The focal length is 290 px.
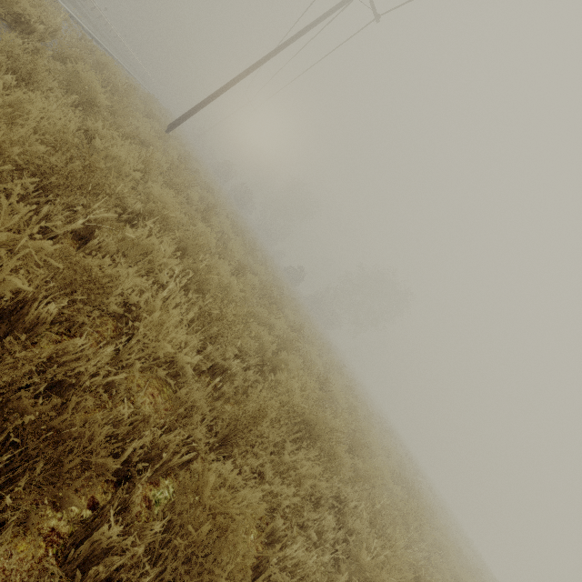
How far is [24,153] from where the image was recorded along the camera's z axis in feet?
6.61

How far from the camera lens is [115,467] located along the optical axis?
1.55 m

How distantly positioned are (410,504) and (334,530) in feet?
16.6

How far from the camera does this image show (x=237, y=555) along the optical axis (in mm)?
1288

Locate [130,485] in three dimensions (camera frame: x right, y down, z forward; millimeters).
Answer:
(-879, 1063, 1594)

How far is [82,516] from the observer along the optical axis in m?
1.44

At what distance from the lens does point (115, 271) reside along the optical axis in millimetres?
2207

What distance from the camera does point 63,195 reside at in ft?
8.17

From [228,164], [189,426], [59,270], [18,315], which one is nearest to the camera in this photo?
[18,315]

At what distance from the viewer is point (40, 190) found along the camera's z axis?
2.35 metres

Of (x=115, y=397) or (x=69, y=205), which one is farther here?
(x=69, y=205)

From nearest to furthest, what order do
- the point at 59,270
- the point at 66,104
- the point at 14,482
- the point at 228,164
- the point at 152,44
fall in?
the point at 14,482, the point at 59,270, the point at 66,104, the point at 228,164, the point at 152,44

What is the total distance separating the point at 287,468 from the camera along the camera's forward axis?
279cm

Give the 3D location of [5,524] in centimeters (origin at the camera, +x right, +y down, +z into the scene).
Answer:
(-108, 88, 110)

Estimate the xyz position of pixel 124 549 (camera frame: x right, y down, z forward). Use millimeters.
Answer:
(-725, 1124, 1265)

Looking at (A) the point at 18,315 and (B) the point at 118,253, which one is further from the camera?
(B) the point at 118,253

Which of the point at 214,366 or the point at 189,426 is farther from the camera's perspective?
the point at 214,366

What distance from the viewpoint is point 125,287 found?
2305 millimetres

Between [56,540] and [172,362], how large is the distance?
5.10 ft
